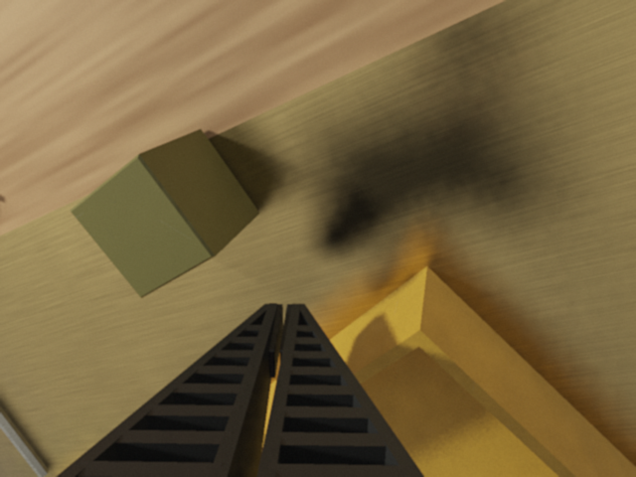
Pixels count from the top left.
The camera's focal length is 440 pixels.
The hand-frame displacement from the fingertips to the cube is three centimetres to the left, three centimetres up and zero centimetres back.
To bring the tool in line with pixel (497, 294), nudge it right.
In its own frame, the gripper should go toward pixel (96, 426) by ten centimetres to the left and ten centimetres down.
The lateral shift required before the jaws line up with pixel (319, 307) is one centimetre to the right.
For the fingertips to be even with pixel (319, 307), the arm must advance two centimetres.
